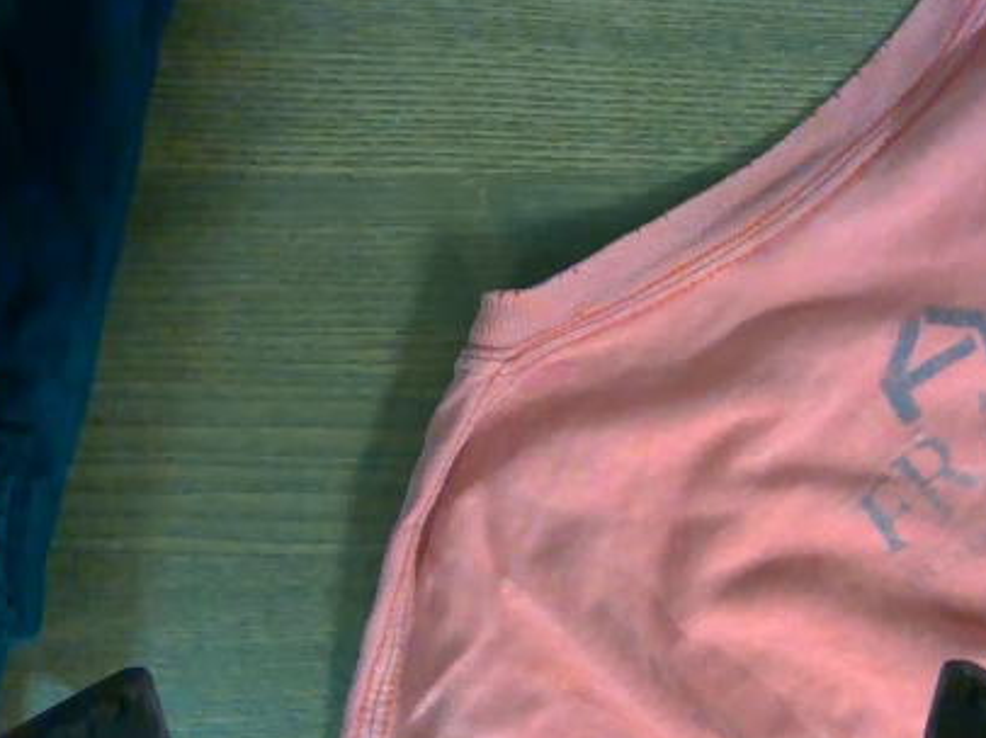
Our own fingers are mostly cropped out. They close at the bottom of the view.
| gripper translation to the dark garment @ [42, 52] | left by 11.2 centimetres, up by 7.1 centimetres, forward by 12.0 centimetres |
| sideways move to the T-shirt @ [887, 428] | right by 9.9 centimetres |
| fingertips to the T-shirt @ [887, 428] along approach axis | 13.7 centimetres |
